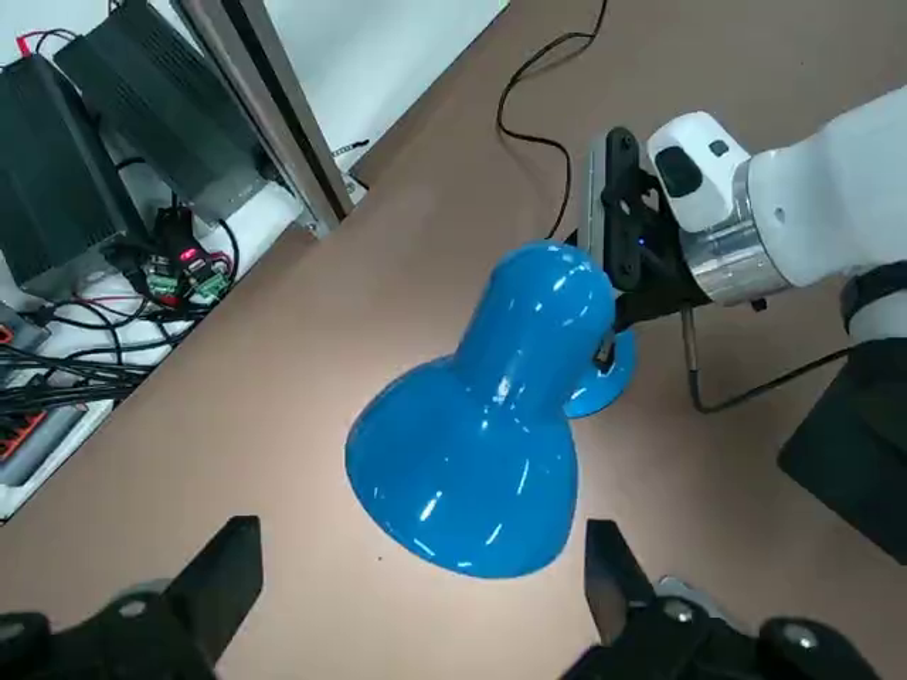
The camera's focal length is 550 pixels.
Question: If the end effector should aim straight at the metal frame post at 268,114, what in-plane move is needed?
Answer: 5.1 inches left, 7.4 inches up

Question: How far must you still advance to be level with the metal frame post at 268,114?
Answer: 10.2 inches

